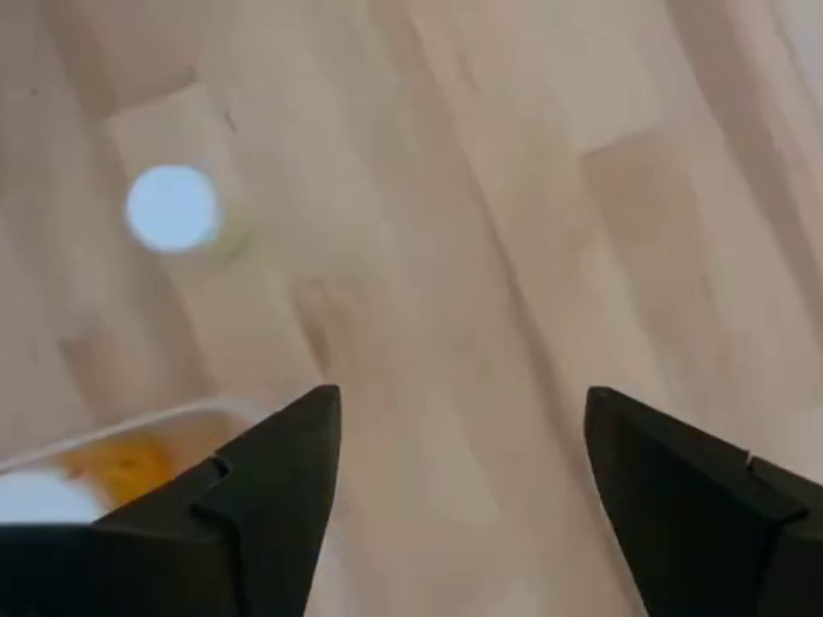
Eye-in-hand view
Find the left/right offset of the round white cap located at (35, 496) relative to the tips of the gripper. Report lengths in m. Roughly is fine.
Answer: left by 0.12
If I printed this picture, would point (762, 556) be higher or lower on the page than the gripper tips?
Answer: lower
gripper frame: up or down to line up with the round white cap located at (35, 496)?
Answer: down
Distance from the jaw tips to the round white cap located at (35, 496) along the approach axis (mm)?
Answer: 31
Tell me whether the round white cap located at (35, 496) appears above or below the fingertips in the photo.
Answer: below
